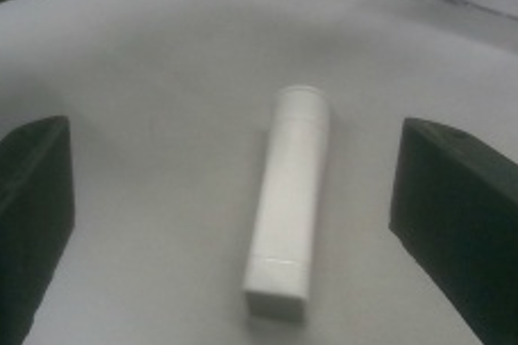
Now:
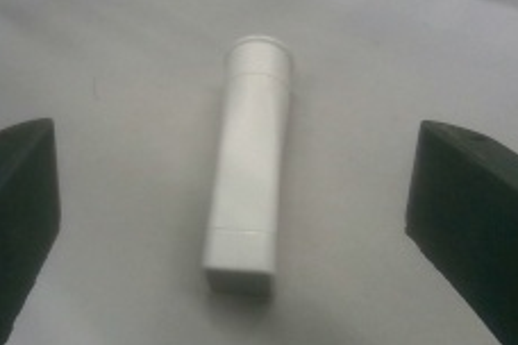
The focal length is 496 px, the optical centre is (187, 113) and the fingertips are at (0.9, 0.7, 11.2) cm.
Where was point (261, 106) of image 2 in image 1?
[301, 148]
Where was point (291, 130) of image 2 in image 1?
[330, 172]
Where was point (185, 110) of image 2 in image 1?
[233, 150]
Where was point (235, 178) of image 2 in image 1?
[274, 211]
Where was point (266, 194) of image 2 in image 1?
[302, 226]
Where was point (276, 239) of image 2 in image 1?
[310, 268]
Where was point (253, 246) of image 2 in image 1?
[288, 273]
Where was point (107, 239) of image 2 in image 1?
[160, 264]
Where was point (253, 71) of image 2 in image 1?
[294, 117]
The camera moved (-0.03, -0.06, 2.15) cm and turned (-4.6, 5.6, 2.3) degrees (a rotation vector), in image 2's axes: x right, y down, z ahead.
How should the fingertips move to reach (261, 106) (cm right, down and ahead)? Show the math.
Same point in image 1: (301, 148)
Lens distortion: small
Corrected for the turn = (301, 148) rotated by (4.6, -5.6, -2.3) degrees = (251, 104)
Parallax in x = 251 - 261 = -10 px
Pixels from centre = 251 - 187 = 64 px
Depth = (focal length * move right - pixels from centre * move ahead) / parallax = (496 * (-0.03) - 64 * 2.15) / (-10) = (-14.88 - 137.6) / (-10) = -152.48 / (-10) = 15.2 cm
Right of the camera = (x - centre x) * depth / focal length = (261 - 187) * 15.2 / 496 = 2.3 cm
Down from the camera = (y - centre y) * depth / focal length = (106 - 113) * 15.2 / 496 = -0.2 cm
Offset = (right, down, depth) - fingertips = (2.3, -0.2, 15.2) - (0.9, 0.7, 11.2) = (1.4, -0.9, 4.0) cm
Between the fingers? no
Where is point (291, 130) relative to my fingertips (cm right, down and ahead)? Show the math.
Same point in image 1: (330, 172)
Lens distortion: small
Corrected for the turn = (330, 172) rotated by (4.6, -5.6, -2.3) degrees = (279, 126)
Parallax in x = 279 - 291 = -12 px
Pixels from centre = 279 - 187 = 92 px
Depth = (focal length * move right - pixels from centre * move ahead) / parallax = (496 * (-0.03) - 92 * 2.15) / (-12) = (-14.88 - 197.8) / (-12) = -212.68 / (-12) = 17.7 cm
Right of the camera = (x - centre x) * depth / focal length = (291 - 187) * 17.7 / 496 = 3.7 cm
Down from the camera = (y - centre y) * depth / focal length = (130 - 113) * 17.7 / 496 = 0.6 cm
Offset = (right, down, depth) - fingertips = (3.7, 0.6, 17.7) - (0.9, 0.7, 11.2) = (2.8, -0.1, 6.5) cm
Between the fingers? no
